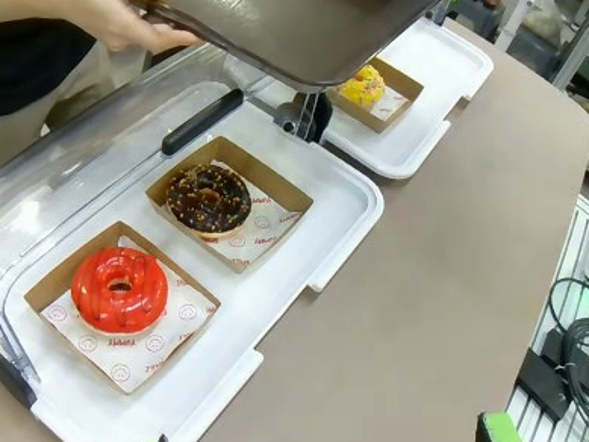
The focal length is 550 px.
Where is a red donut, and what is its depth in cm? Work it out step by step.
Position in the image: (120, 289)
Edge pixels: (71, 290), (167, 290)
Size in pixels = 167 - 71 = 96 px
Physical size ≈ 9.1 cm
Depth = focal length × physical size / size in pixels = 550 × 9.1 / 96 = 52.1 cm
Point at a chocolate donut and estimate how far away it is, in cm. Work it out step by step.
Position in the image: (208, 196)
Edge pixels: (167, 201), (250, 201)
Size in pixels = 250 - 167 = 83 px
Physical size ≈ 9.2 cm
Depth = focal length × physical size / size in pixels = 550 × 9.2 / 83 = 61.0 cm
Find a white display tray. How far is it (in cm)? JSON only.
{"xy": [103, 423], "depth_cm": 45.9}
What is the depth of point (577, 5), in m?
3.011
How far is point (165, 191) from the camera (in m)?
0.589
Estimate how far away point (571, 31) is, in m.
2.271
